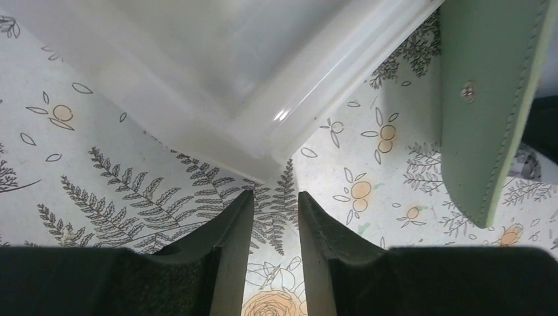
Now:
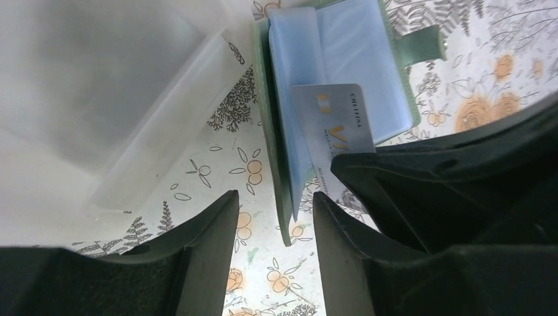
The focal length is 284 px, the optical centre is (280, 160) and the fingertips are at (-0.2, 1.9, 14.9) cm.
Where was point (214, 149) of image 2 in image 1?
[351, 105]
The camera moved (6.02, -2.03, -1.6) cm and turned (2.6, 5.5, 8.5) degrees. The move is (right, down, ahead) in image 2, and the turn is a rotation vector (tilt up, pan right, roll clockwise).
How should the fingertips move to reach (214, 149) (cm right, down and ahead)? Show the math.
Match in image 1: (351, 105)
Lens distortion: small
Corrected for the turn = (351, 105) rotated by (-2.6, -5.5, -8.5) degrees = (315, 111)
Parallax in x = 315 - 214 = 101 px
Pixels from centre = 315 - 280 = 35 px
Depth = (focal length * move right - pixels from centre * move ahead) / parallax = (284 * 6.02 - 35 * (-1.6)) / 101 = (1709.68 - (-56)) / 101 = 1765.68 / 101 = 17.5 cm
Right of the camera = (x - centre x) * depth / focal length = (214 - 280) * 17.5 / 284 = -4.1 cm
Down from the camera = (y - centre y) * depth / focal length = (149 - 160) * 17.5 / 284 = -0.7 cm
Offset = (right, down, depth) - fingertips = (-4.1, -0.7, 17.5) - (-0.2, 1.9, 14.9) = (-3.9, -2.6, 2.6) cm
Between the fingers? no
